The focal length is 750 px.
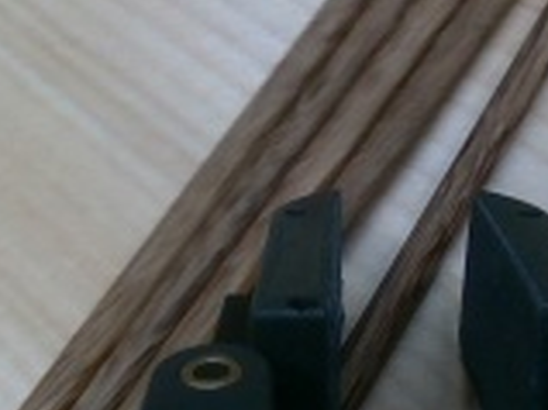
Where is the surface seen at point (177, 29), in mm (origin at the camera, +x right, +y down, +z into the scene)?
(-17, -32, 138)

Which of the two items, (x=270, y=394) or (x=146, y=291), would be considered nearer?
(x=270, y=394)

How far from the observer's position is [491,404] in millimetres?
88

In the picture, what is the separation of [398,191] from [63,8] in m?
0.072

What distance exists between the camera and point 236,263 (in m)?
0.112

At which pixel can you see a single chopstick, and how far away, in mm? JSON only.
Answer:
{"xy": [498, 111], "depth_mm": 123}

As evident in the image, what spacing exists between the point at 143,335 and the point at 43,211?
1.19 inches

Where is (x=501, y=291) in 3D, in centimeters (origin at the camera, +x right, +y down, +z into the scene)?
(2.5, 0.9, 7.9)

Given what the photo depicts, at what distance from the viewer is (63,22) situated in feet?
0.465

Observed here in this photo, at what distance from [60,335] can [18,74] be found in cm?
5.0

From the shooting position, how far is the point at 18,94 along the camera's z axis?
0.446 ft

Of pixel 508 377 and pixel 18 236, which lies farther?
pixel 18 236

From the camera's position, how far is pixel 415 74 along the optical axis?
0.123 meters

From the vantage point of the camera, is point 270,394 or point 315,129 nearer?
point 270,394

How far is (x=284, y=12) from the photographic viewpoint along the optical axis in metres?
0.137

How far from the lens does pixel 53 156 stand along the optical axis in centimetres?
12.9

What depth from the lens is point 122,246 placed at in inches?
4.76
